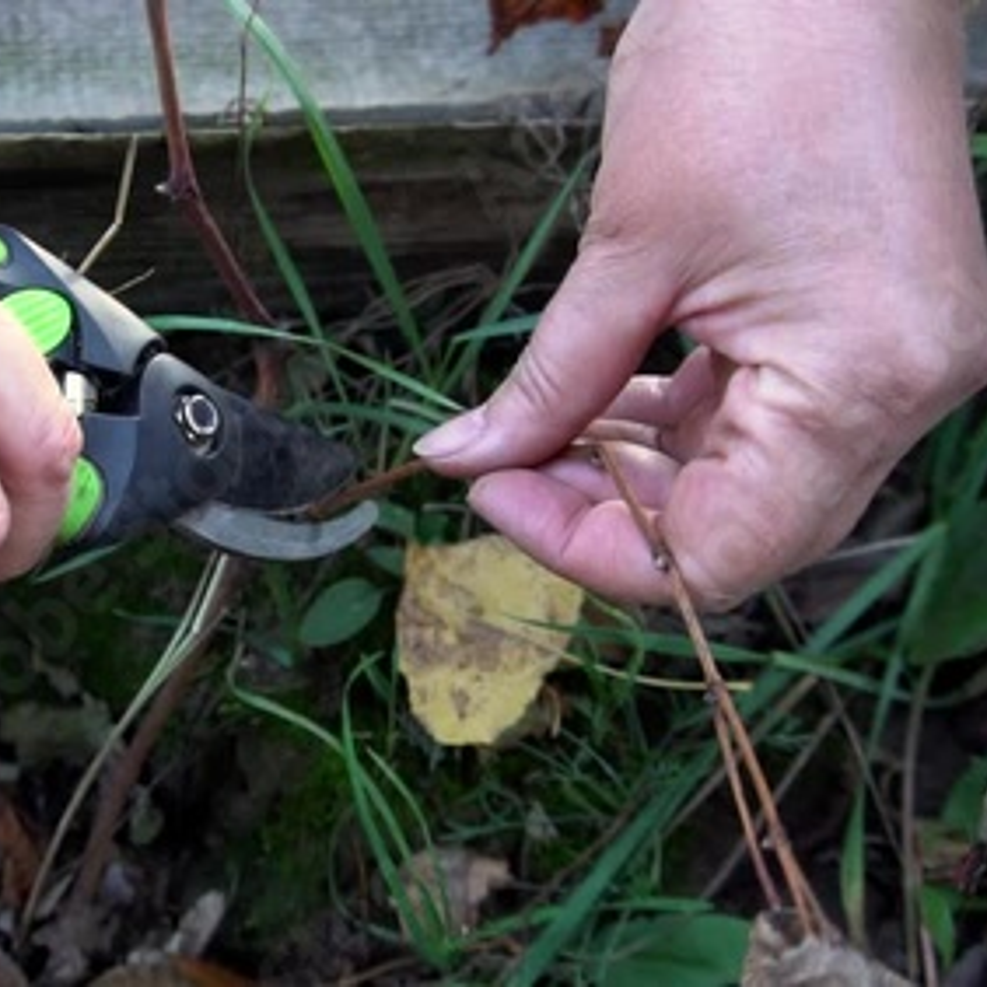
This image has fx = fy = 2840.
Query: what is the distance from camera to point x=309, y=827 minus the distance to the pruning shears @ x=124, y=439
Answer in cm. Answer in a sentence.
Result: Behind the pruning shears @ x=124, y=439, at a greater camera distance, sits point x=309, y=827, by 13.8 cm.
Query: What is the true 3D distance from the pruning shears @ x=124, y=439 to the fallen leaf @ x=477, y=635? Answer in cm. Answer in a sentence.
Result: The real-world distance between the pruning shears @ x=124, y=439 and the fallen leaf @ x=477, y=635 is approximately 15.7 cm.
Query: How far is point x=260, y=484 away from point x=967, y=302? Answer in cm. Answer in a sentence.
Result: Between point x=260, y=484 and point x=967, y=302, the distance is 16.2 cm.
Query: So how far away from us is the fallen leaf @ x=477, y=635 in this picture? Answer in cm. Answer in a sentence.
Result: From the look of it, the fallen leaf @ x=477, y=635 is 74.2 cm from the camera.
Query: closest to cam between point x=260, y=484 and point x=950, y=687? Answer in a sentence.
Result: Comparing point x=260, y=484 with point x=950, y=687, the nearer to the camera is point x=260, y=484.
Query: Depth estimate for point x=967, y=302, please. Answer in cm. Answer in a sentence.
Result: Looking through the camera, point x=967, y=302 is about 60.8 cm away.
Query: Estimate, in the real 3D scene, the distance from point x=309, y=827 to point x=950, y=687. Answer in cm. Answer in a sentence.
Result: Point x=309, y=827 and point x=950, y=687 are 18.4 cm apart.
